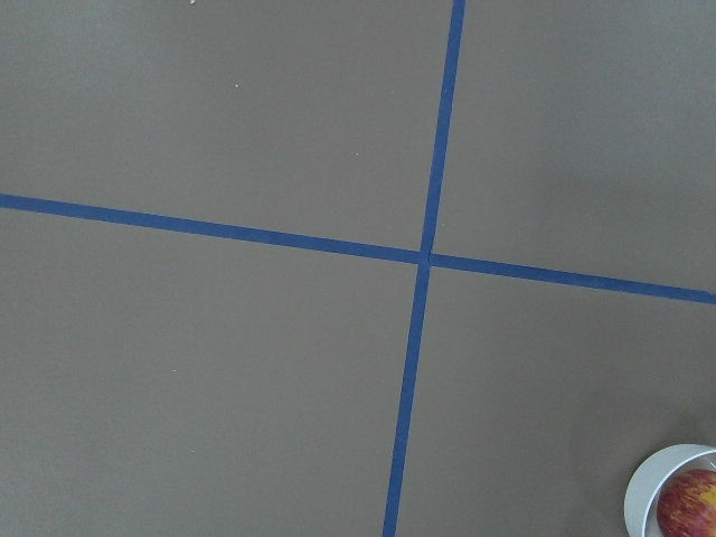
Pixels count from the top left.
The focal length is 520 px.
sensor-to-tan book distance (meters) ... Can't see any tan book
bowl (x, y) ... [649, 486]
